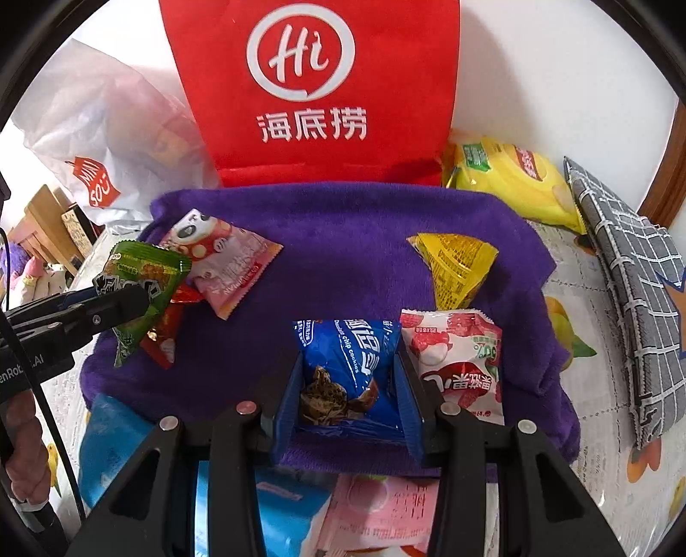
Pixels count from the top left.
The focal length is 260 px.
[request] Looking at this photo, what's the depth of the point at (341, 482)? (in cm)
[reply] 11.7 centimeters
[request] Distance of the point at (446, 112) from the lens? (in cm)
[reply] 15.2 centimeters
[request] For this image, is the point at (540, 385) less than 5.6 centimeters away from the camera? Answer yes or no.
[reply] no
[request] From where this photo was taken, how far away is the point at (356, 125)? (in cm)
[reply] 17.5 centimeters
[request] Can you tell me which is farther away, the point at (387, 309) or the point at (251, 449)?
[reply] the point at (387, 309)
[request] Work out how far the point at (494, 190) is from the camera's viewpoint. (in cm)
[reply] 20.7 centimeters
